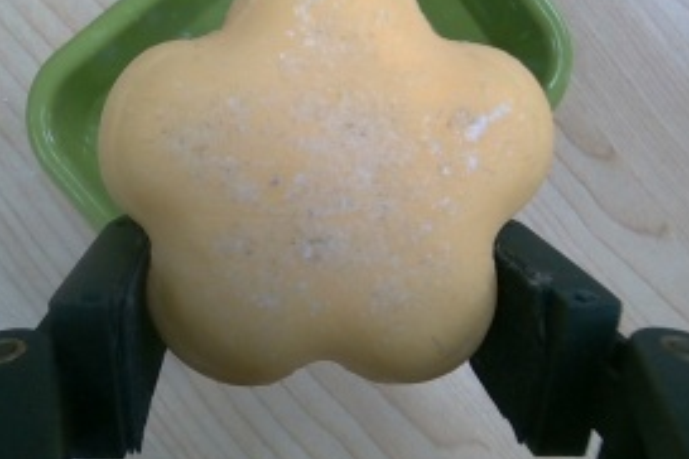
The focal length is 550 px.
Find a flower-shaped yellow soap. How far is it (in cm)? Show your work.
Location: (326, 162)
Edge pixels: (185, 362), (432, 33)
Size in the image = sqrt((432 - 185)^2 + (362 - 33)^2) = 411 px
True size: about 5.6 cm
Distance = focal length * true size / size in the image = 550 * 5.6 / 411 = 7.5 cm
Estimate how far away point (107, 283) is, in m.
0.070
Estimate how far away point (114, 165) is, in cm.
7.2
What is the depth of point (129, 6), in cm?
13.2
